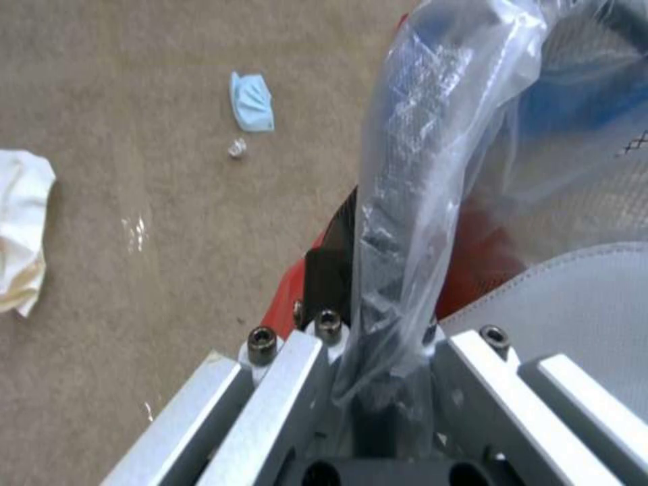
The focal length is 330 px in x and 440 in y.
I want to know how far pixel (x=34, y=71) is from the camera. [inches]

24 inches.

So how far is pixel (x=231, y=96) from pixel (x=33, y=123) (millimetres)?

332 millimetres.

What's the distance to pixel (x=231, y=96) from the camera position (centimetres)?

66 centimetres.

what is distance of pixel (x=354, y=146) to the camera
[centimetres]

70 centimetres.

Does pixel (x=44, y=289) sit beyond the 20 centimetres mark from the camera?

Yes.

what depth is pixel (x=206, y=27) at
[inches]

30 inches.

